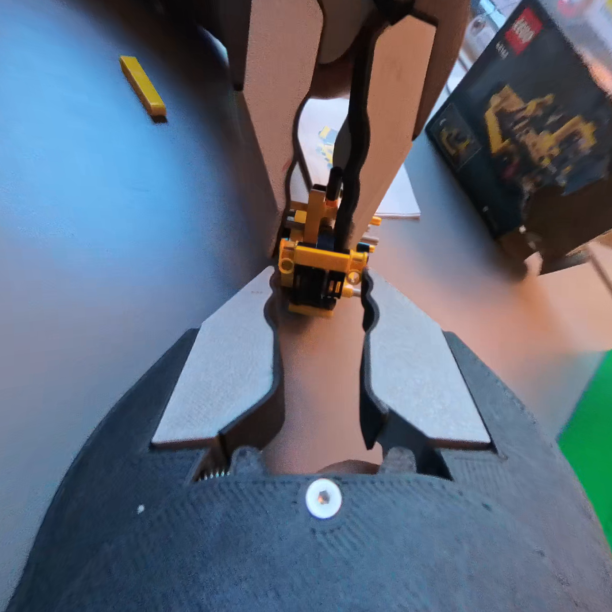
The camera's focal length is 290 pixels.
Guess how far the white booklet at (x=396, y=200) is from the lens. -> 241 mm
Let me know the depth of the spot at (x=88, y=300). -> 133 mm
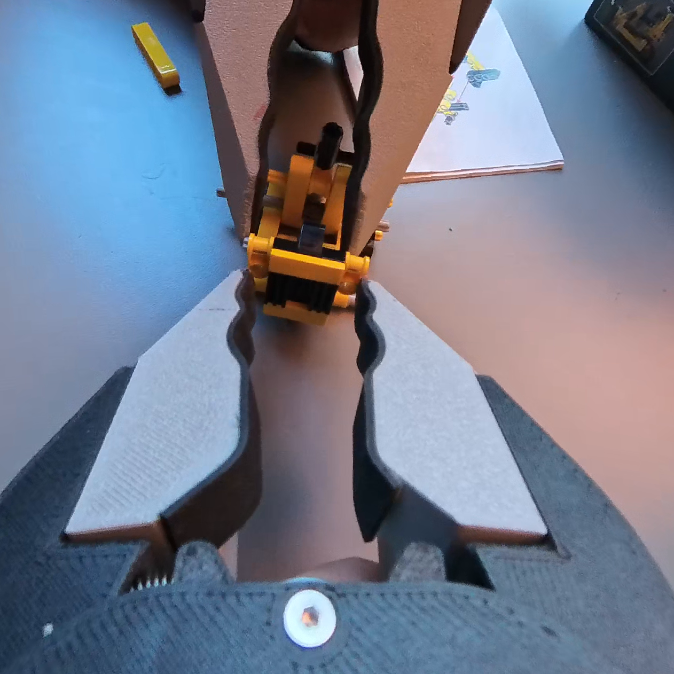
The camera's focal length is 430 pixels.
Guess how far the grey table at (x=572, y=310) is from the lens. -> 200 mm
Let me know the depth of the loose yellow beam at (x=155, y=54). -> 194 mm
